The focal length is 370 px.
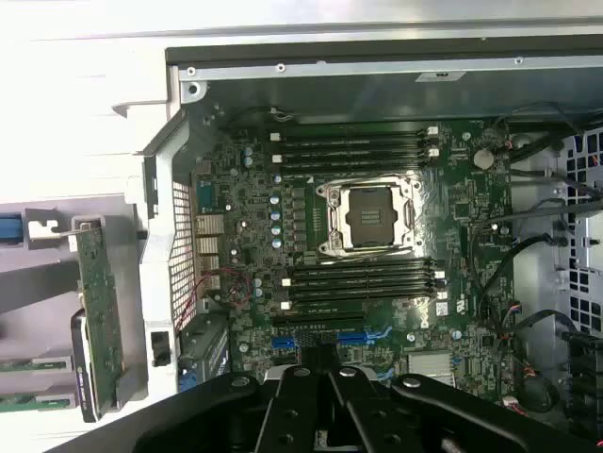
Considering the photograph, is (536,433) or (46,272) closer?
(536,433)

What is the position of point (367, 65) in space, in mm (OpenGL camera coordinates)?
(38, 93, -209)

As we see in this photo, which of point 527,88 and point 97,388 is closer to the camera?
point 527,88

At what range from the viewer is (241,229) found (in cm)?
35.6

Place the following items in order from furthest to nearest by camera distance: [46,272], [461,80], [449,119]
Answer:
[449,119]
[46,272]
[461,80]

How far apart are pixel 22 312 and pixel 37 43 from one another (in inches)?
10.54

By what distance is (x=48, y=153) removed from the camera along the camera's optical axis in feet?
1.21

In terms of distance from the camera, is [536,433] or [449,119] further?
[449,119]

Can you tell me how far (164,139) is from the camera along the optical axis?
21.8 centimetres

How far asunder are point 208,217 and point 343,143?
0.14 meters

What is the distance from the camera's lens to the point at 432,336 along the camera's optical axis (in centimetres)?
36.6

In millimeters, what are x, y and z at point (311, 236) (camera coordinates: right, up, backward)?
(10, -5, -359)

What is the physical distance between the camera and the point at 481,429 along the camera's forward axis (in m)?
0.08

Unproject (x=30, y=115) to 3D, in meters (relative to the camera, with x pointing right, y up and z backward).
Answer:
(-0.271, 0.115, -0.367)

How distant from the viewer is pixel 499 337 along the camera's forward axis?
363 mm

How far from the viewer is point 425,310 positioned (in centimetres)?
36.6

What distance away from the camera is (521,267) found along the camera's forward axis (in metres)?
0.38

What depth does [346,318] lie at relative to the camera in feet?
1.19

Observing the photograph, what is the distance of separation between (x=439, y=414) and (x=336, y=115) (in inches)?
11.35

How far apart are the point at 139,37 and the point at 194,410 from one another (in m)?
0.39

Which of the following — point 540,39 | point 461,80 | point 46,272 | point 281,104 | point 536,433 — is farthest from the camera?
point 46,272

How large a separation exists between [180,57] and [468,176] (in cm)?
28.4

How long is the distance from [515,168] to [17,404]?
1.771 ft
